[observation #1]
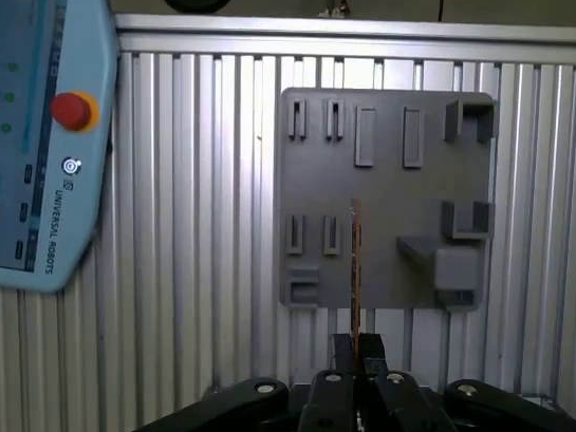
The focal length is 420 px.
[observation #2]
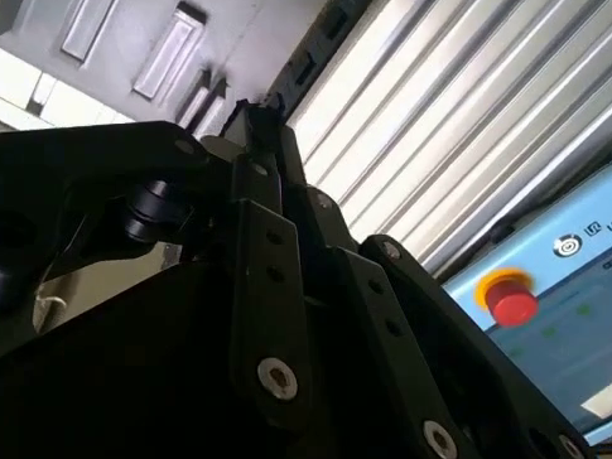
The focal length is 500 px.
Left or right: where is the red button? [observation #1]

left

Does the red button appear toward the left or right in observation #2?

right

